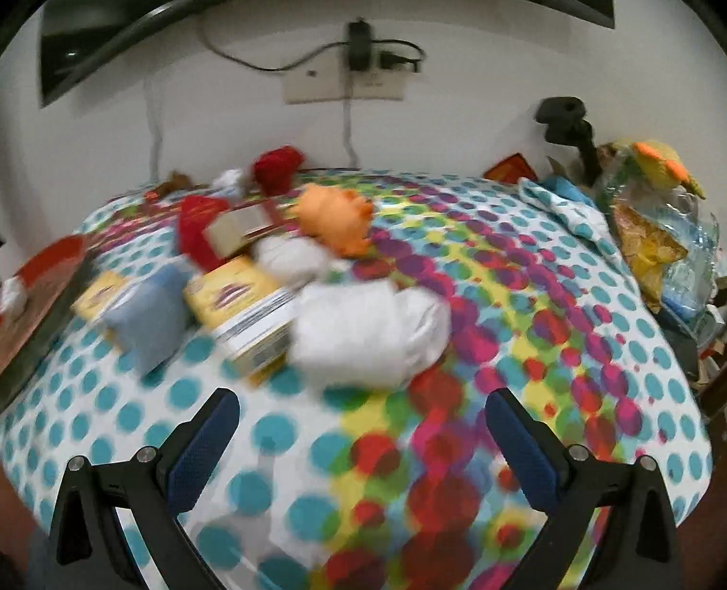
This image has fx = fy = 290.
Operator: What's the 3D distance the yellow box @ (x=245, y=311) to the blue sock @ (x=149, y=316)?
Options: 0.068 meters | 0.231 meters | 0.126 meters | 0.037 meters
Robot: 0.068 meters
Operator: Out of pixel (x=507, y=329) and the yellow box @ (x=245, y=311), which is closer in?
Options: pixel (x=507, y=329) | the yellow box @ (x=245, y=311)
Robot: the yellow box @ (x=245, y=311)
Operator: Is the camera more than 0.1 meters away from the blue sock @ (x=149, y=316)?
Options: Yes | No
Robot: Yes
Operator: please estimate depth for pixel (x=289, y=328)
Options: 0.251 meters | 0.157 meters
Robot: 0.157 meters
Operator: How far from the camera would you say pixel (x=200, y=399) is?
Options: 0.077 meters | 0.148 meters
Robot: 0.148 meters
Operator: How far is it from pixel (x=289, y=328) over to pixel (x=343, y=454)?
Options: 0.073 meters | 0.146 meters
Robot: 0.073 meters
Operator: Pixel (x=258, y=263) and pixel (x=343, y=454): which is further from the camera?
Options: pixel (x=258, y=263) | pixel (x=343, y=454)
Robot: pixel (x=258, y=263)
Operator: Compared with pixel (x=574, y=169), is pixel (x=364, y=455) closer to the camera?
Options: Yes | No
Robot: Yes
